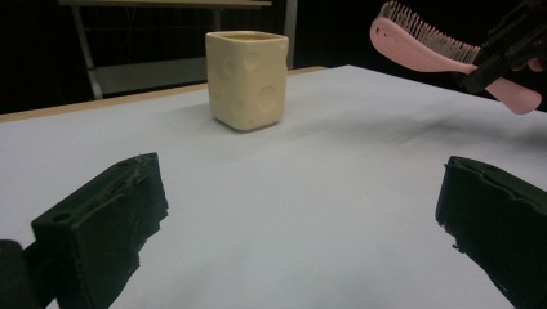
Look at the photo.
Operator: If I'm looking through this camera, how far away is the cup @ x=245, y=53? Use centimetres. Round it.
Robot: Estimated at 30 cm.
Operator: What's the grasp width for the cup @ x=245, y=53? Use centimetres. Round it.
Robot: Around 10 cm, I'd say.
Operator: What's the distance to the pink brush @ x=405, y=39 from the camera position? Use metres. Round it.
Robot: Depth: 0.31 m.
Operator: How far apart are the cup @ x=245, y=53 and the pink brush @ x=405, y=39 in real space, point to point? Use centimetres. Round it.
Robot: That's roughly 18 cm.
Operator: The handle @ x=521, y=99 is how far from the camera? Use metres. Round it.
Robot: The handle @ x=521, y=99 sits about 0.33 m away.
